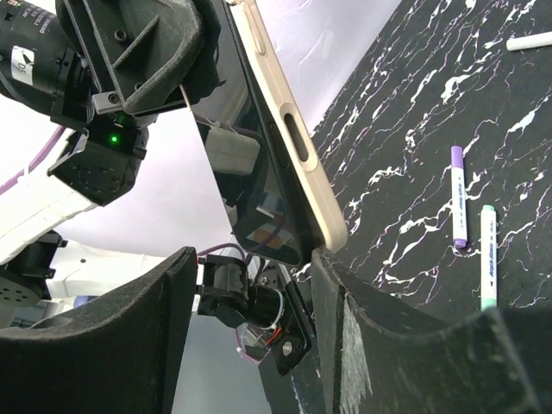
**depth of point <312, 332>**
20.4 inches from the camera.

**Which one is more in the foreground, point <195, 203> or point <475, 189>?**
Point <475, 189> is closer.

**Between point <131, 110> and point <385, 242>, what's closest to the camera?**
The closer one is point <131, 110>.

